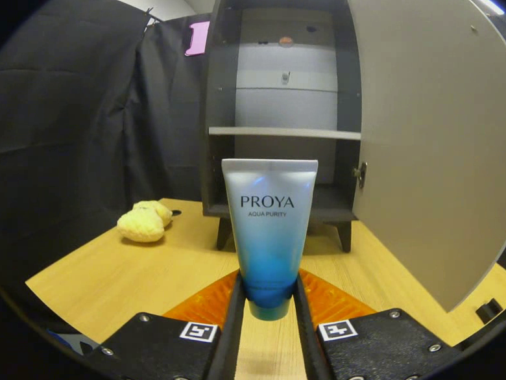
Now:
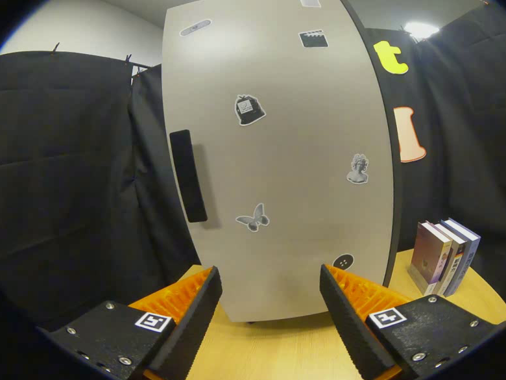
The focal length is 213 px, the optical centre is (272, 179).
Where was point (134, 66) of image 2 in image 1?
[151, 18]
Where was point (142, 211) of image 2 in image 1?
[123, 139]
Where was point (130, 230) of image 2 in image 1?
[106, 155]
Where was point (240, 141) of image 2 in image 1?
moved
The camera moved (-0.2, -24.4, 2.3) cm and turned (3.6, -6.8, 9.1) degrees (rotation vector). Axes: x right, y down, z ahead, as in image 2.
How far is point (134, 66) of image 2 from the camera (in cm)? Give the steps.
Match in image 1: (151, 18)
Lens distortion: too large to triangulate
Depth ≈ 104.8 cm
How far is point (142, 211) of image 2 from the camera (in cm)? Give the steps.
Match in image 1: (123, 139)
Lens distortion: too large to triangulate
Depth ≈ 91.5 cm
